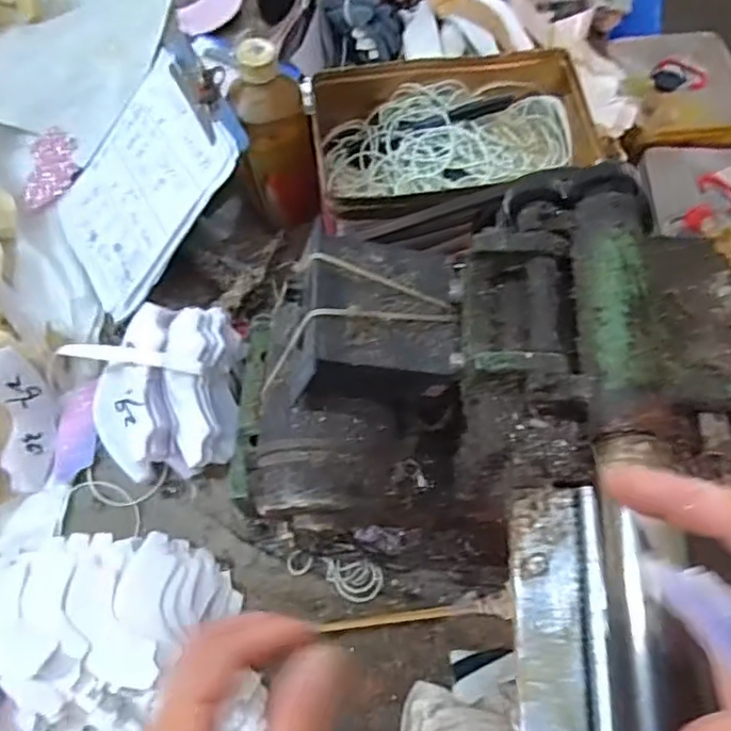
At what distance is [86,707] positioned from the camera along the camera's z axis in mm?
421

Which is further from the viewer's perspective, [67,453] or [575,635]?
[67,453]

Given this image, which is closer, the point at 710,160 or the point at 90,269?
the point at 90,269

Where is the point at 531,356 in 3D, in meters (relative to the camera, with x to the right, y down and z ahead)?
(0.082, -0.005, 0.313)

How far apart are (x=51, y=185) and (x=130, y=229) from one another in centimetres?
14.1

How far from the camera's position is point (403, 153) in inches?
21.15

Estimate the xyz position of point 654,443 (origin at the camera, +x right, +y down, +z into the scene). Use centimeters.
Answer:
(12.8, 3.5, 27.9)

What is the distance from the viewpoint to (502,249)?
34.4 cm

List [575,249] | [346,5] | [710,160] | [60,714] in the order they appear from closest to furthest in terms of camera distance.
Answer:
[575,249] → [60,714] → [346,5] → [710,160]

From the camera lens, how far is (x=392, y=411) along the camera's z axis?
16.16 inches

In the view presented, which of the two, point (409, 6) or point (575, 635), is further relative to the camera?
point (409, 6)

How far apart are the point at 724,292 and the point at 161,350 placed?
38.6 centimetres

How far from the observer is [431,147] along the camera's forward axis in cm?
53.2

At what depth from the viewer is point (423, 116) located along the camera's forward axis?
546 millimetres

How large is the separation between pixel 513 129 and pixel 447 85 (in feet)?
0.228

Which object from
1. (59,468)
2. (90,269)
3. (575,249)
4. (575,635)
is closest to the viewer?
(575,635)

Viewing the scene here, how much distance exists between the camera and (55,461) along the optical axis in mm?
534

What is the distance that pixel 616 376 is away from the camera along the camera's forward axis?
294 mm

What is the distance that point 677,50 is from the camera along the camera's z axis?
122.4 centimetres

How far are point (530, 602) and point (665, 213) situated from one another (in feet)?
3.415

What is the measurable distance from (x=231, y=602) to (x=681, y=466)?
0.345 metres

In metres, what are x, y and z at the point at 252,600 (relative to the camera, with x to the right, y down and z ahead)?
(-0.090, 0.186, 0.498)

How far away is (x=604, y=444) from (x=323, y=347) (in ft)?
0.487
